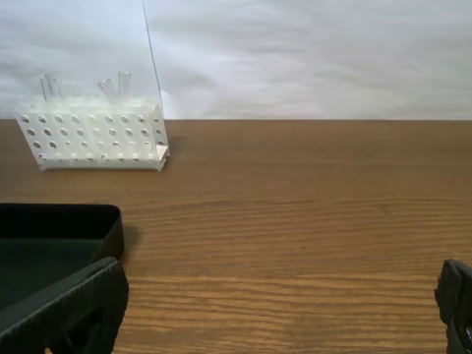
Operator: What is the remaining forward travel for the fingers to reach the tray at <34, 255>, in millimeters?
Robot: 173mm
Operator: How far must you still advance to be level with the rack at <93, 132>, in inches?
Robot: 13.1in
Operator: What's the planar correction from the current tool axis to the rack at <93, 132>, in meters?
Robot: left 0.258m, then down 0.074m
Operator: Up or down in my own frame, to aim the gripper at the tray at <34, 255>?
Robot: down
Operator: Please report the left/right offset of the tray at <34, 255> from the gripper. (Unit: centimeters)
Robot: left 25.5cm
